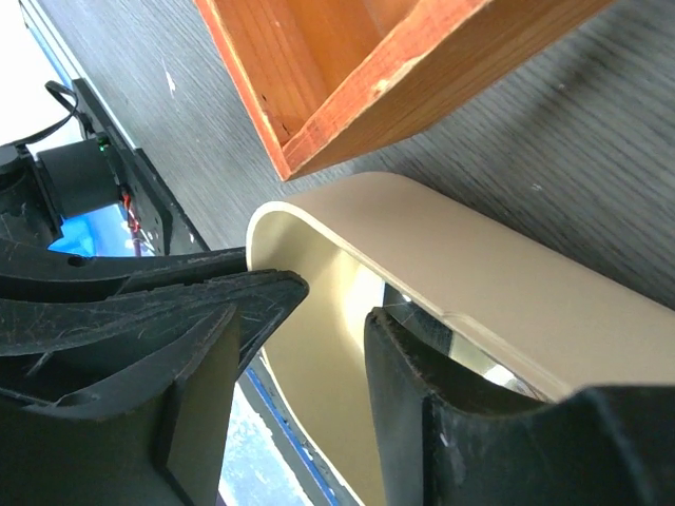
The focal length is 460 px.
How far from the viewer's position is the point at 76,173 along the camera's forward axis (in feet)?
1.22

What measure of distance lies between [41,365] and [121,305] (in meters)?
0.03

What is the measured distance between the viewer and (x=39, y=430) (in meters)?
0.04

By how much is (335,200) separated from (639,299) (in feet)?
0.24

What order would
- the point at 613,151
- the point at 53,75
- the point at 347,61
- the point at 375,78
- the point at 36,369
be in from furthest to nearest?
the point at 53,75, the point at 36,369, the point at 347,61, the point at 613,151, the point at 375,78

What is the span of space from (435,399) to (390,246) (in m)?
0.04

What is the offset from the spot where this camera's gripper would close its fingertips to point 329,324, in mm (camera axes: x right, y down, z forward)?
(9, 10, 42)

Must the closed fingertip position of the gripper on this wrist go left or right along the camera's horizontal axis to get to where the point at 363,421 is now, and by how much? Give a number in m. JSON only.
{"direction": "right", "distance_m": 0.023}

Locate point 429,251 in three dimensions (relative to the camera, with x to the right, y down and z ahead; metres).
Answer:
(0.021, 0.000, 0.106)

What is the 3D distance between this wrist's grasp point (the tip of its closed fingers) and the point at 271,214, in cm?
3.5

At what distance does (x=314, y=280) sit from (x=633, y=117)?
0.12 metres

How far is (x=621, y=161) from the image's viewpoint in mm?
96

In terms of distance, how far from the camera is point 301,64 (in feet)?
0.36

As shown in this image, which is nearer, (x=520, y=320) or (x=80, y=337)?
(x=520, y=320)

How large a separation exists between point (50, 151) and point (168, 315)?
31.0 cm

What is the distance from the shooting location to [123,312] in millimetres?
147

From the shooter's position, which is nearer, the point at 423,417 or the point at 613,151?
the point at 423,417

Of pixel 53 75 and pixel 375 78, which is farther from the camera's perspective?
pixel 53 75

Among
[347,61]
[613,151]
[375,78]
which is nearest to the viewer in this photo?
[375,78]

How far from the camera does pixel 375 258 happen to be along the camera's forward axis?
0.10 meters

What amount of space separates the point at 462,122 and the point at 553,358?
0.07 m

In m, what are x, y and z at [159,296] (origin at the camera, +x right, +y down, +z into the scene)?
(-0.061, 0.015, 0.152)

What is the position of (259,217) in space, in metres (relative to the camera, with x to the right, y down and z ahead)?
(-0.023, -0.011, 0.136)

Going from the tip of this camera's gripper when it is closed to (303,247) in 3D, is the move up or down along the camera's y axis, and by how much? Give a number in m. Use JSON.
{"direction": "up", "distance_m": 0.022}

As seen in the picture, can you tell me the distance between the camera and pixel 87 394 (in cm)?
7.2

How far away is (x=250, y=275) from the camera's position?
0.16m

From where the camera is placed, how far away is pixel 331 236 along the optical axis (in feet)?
0.37
